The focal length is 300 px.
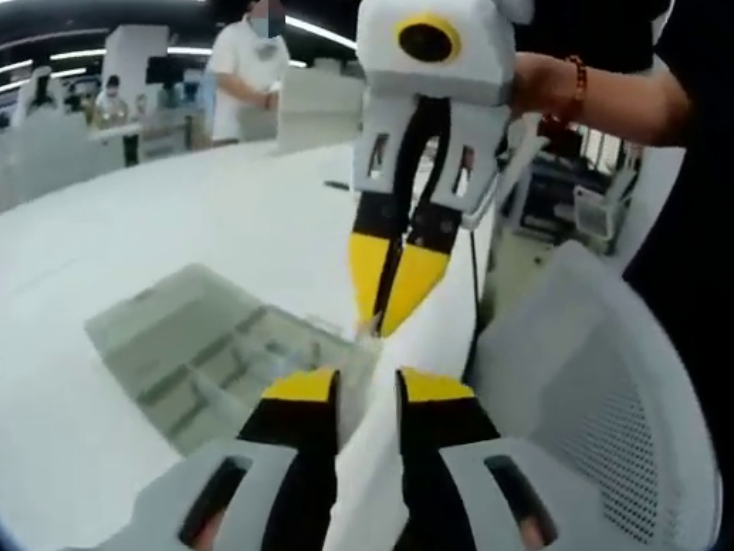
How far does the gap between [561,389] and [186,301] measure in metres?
0.358

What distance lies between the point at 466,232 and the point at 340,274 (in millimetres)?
343

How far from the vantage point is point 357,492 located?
184 mm

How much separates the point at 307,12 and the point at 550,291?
4.951 meters

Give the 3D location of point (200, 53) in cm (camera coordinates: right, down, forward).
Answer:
(-251.6, -324.2, 307.5)

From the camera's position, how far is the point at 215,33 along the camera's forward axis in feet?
9.796

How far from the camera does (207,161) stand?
3.060 ft

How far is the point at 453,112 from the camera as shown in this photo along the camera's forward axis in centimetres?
13.4

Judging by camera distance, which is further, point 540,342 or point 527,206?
point 527,206

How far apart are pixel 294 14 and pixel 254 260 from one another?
4.781m

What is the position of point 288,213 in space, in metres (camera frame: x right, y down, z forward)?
(-0.162, -0.126, 0.602)

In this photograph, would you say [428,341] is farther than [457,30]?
Yes

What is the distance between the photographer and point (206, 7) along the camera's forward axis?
261.6 cm

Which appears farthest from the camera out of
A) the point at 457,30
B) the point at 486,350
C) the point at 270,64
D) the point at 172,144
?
the point at 172,144

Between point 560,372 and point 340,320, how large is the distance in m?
0.243

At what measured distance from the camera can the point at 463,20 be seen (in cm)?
7.7

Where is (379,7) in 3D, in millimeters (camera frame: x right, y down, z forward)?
(6, -104, 83)

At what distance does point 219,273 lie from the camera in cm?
39.0

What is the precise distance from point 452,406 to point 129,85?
500.8 centimetres

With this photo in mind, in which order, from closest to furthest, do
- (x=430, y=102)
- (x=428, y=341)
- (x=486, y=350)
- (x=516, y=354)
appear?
(x=430, y=102), (x=516, y=354), (x=486, y=350), (x=428, y=341)

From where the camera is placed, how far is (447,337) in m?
0.349

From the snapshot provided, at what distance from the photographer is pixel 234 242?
0.469m

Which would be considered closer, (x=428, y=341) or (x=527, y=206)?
(x=428, y=341)
